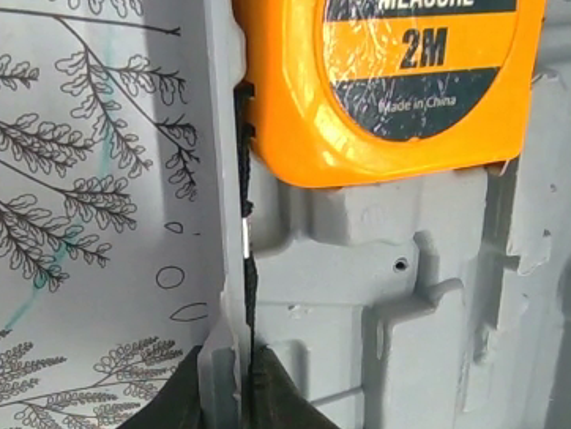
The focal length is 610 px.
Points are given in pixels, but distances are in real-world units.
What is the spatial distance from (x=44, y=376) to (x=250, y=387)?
47 mm

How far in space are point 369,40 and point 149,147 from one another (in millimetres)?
48

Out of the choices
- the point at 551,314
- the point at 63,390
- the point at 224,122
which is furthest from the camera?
the point at 551,314

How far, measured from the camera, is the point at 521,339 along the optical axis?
181mm

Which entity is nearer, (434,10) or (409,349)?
(434,10)

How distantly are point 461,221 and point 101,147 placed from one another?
8.2cm

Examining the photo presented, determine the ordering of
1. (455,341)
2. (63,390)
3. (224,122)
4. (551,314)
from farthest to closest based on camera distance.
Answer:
1. (551,314)
2. (455,341)
3. (63,390)
4. (224,122)

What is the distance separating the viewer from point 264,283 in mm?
133

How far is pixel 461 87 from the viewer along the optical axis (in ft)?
0.390

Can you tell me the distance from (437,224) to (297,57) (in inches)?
2.25

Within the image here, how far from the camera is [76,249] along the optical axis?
4.90 inches

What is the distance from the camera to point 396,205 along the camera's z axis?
131mm

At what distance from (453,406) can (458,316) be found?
0.092 ft

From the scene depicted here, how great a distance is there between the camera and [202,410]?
10.3 cm

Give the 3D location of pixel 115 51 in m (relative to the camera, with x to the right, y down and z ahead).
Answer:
(-0.032, -0.030, 0.117)

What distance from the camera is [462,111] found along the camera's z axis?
0.397ft

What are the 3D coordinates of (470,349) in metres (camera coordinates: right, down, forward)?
(0.050, 0.037, 0.167)

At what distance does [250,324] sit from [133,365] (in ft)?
0.105

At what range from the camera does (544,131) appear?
145 mm

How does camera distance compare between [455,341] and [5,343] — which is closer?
[5,343]

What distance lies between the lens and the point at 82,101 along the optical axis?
0.117m

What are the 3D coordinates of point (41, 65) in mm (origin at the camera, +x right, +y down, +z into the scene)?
(-44, -27, 112)

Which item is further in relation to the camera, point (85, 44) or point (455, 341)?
point (455, 341)
